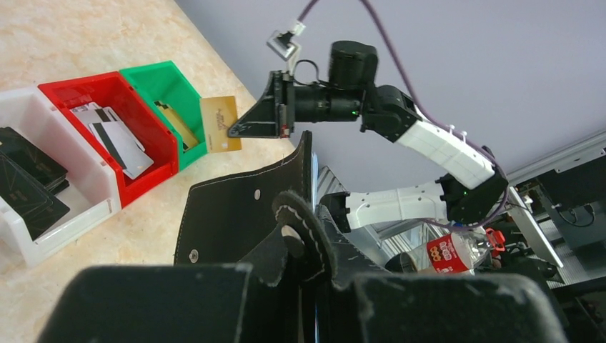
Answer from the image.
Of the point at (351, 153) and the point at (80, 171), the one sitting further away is the point at (351, 153).
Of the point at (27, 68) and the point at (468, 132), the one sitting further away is the point at (468, 132).
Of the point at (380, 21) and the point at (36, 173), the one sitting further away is the point at (380, 21).
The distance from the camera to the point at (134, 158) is 49.1cm.
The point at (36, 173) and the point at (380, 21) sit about 74.4cm from each other.
